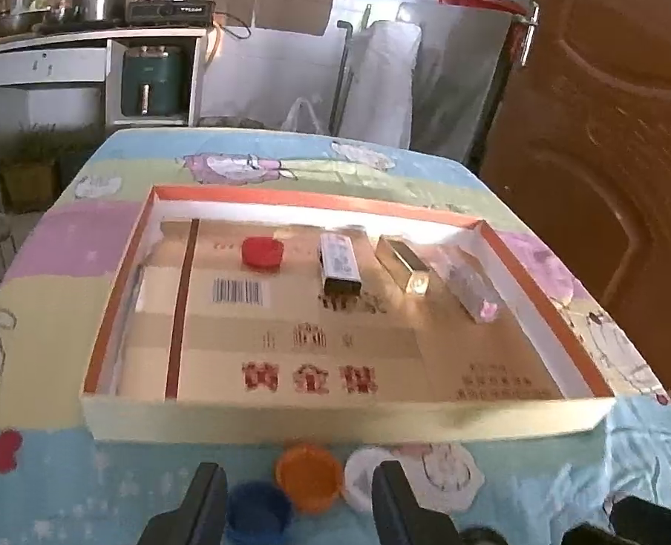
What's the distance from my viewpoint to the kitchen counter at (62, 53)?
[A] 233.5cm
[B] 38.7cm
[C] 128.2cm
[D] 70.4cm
[C]
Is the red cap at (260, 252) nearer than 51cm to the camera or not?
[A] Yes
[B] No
[A]
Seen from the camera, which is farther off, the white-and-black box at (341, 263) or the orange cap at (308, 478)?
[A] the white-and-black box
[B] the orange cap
[A]
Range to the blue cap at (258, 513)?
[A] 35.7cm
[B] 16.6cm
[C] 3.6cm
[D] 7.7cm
[B]
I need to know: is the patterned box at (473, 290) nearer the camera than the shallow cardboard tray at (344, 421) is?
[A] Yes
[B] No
[B]
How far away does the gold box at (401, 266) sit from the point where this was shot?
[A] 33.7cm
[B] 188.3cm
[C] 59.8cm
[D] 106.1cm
[A]
